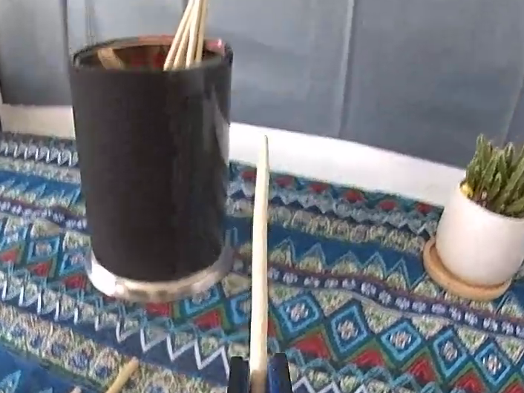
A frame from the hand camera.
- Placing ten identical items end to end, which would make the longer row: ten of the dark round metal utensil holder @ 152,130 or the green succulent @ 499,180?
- the dark round metal utensil holder
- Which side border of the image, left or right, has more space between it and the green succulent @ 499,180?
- left
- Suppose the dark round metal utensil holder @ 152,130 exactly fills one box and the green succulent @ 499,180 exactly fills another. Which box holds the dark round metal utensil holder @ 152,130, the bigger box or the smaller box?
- the bigger box
